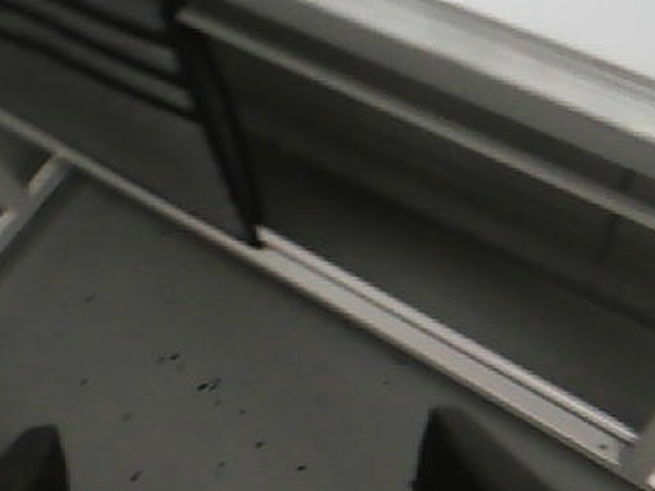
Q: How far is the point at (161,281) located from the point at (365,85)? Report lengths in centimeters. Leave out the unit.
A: 79.0
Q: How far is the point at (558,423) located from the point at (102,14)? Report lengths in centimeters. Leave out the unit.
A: 41.2
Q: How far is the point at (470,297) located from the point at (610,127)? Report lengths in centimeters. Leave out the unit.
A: 83.6
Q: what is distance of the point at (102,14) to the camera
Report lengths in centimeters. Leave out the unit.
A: 53.2
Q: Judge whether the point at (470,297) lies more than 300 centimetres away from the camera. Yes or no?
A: no
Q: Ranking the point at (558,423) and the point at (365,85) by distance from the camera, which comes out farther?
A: point at (558,423)
